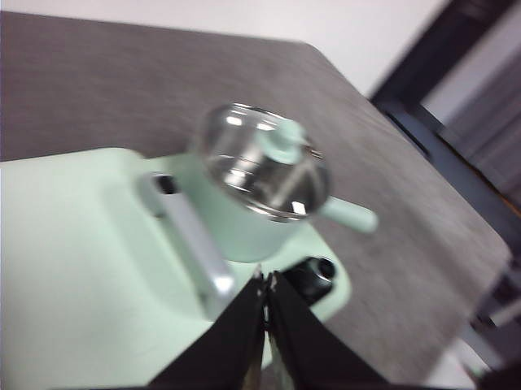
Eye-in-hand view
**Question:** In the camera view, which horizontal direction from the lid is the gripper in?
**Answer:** left

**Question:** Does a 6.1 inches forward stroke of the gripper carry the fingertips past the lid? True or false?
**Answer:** false

